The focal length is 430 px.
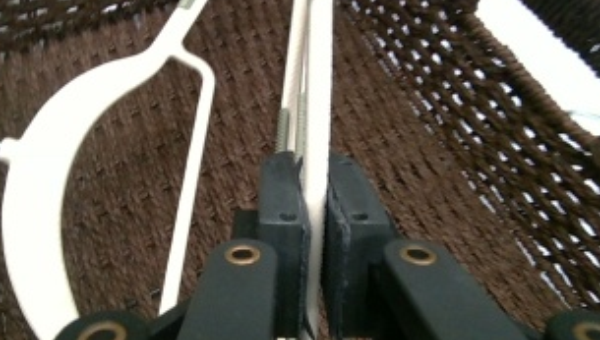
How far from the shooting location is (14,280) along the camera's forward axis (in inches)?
5.19

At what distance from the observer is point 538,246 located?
231 millimetres

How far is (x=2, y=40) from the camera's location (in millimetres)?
242

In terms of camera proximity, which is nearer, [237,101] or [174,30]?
[174,30]

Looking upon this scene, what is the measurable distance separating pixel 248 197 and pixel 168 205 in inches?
1.71

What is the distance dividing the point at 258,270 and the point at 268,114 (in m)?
0.20

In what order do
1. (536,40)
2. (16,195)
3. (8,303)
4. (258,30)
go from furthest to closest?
(536,40) > (258,30) > (8,303) > (16,195)

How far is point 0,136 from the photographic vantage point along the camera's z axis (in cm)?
22.5

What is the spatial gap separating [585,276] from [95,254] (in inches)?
9.31

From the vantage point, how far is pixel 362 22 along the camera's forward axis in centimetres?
29.1

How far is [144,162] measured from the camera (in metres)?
0.23

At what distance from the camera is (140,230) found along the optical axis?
215 millimetres

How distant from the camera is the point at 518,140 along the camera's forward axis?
0.21 metres

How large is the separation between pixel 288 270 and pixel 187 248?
15.1 centimetres

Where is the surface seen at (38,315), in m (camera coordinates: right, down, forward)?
(-0.083, 0.046, 0.128)

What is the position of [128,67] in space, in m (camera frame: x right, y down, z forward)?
(-0.074, -0.044, 0.177)

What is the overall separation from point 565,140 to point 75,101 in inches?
8.09

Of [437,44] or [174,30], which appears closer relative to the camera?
[174,30]

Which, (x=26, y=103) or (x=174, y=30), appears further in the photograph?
(x=26, y=103)

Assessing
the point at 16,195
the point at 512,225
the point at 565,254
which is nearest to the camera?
the point at 16,195

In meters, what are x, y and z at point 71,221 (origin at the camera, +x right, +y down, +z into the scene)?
(-0.119, 0.027, 0.212)

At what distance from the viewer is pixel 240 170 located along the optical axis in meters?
0.24

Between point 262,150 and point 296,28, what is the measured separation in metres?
0.10
